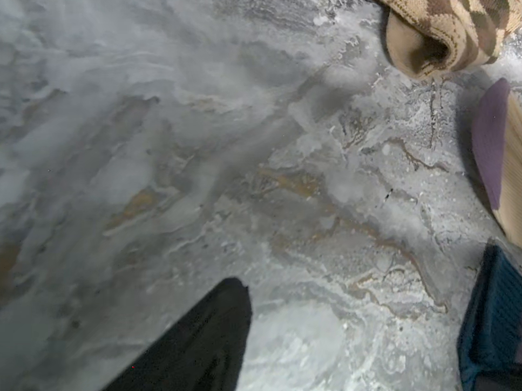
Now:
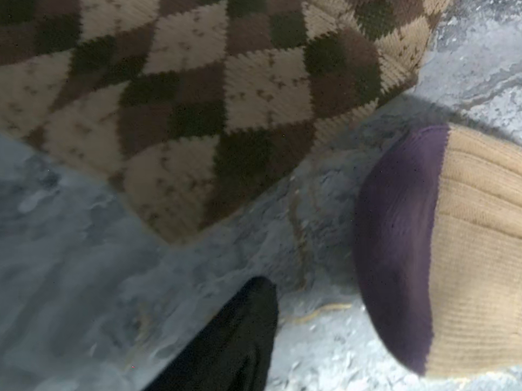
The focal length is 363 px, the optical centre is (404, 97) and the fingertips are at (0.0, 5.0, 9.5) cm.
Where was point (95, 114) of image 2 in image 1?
out of view
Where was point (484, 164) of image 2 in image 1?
[515, 120]
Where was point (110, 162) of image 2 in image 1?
[421, 13]
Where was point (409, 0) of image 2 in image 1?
[505, 17]
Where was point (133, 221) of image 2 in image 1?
[364, 62]
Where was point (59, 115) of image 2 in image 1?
out of view
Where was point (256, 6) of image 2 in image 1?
out of view
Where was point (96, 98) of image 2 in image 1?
out of view
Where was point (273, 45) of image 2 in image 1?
[462, 3]
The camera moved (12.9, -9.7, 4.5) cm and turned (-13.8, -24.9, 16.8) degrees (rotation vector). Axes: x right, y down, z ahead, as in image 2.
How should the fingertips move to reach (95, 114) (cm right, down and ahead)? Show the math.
In image 1: out of view, so can't triangulate
Depth by eye ≈ 9.2 cm
Right of the camera = (x - centre x) × depth / focal length = (95 - 404) × 9.2 / 363 = -7.8 cm
Down from the camera = (y - centre y) × depth / focal length = (114 - 97) × 9.2 / 363 = 0.4 cm
Offset = (right, down, depth) - fingertips = (-7.8, 0.4, 9.2) - (0.0, 5.0, 9.5) = (-7.8, -4.6, -0.3) cm
If I closed now, would that point be between the fingertips? no
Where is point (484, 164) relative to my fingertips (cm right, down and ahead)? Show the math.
In image 1: (515, 120)
Lens distortion: small
With the camera's turn undone = (515, 120) rotated by (13.8, 24.9, -16.8) degrees = (723, -47)
Parallax in x = 723 - 484 = 239 px
Pixels from centre = 723 - 404 = 319 px
Depth = (focal length × move right - pixels from centre × move ahead) / parallax = (363 × 12.9 - 319 × 4.5) / 239 = (4682.7 - 1435.5) / 239 = 3247.2 / 239 = 13.6 cm
Right of the camera = (x - centre x) × depth / focal length = (484 - 404) × 13.6 / 363 = 3.0 cm
Down from the camera = (y - centre y) × depth / focal length = (164 - 97) × 13.6 / 363 = 2.5 cm
Offset = (right, down, depth) - fingertips = (3.0, 2.5, 13.6) - (0.0, 5.0, 9.5) = (3.0, -2.5, 4.1) cm
If I closed now, would that point be between the fingertips? no
